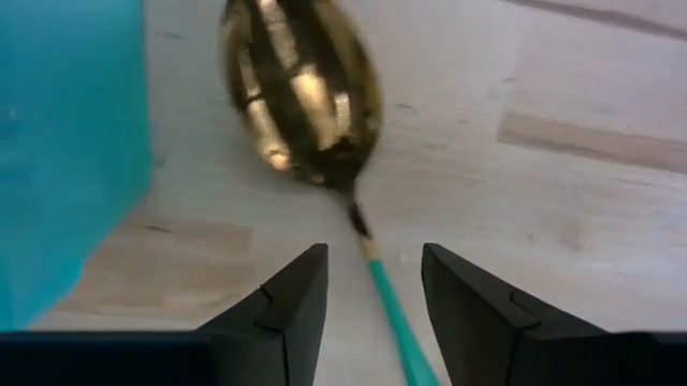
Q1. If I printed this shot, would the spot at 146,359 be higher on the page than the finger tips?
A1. No.

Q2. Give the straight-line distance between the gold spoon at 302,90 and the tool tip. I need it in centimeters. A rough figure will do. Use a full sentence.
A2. Measured from the fingertips, the gold spoon at 302,90 is 5 cm away.

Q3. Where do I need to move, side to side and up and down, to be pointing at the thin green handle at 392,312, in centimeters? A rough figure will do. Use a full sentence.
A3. The lateral and vertical move bringing the gripper in line with the thin green handle at 392,312 is 1 cm right and 4 cm down.

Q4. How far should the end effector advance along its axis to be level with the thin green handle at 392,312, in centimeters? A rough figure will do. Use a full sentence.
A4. The axial distance from the jaws to the thin green handle at 392,312 is 2 cm.

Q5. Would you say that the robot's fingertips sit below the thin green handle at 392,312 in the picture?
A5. No.

